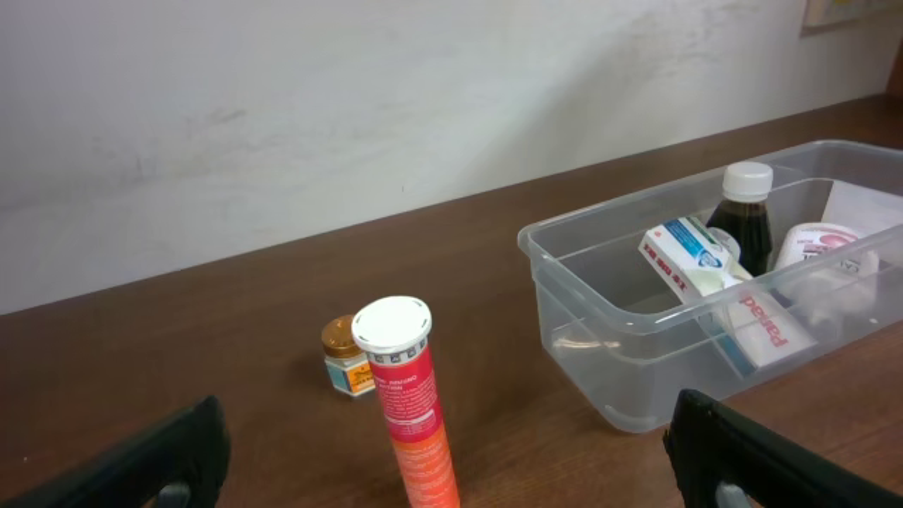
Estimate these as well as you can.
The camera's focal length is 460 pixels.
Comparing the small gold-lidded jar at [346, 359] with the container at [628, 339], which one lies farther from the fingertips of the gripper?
small gold-lidded jar
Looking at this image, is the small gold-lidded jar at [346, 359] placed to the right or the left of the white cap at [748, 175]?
left
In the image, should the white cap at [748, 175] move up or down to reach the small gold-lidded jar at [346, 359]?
down
